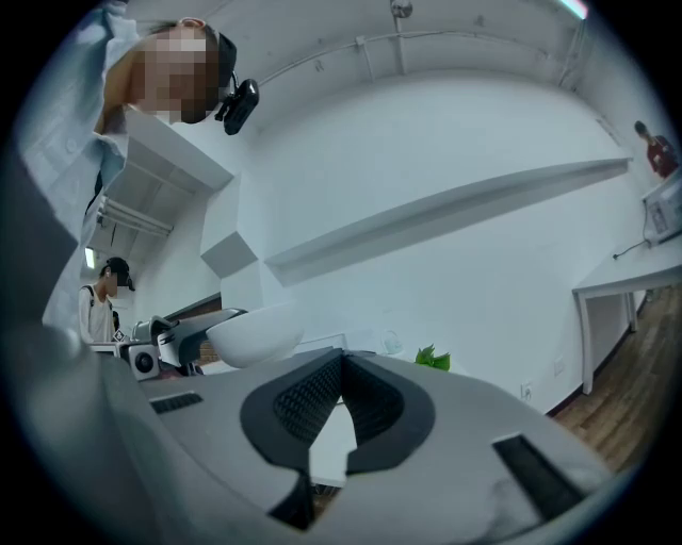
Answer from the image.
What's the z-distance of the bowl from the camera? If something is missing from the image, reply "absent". 10.2 centimetres
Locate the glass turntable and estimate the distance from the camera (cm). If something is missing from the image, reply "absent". absent
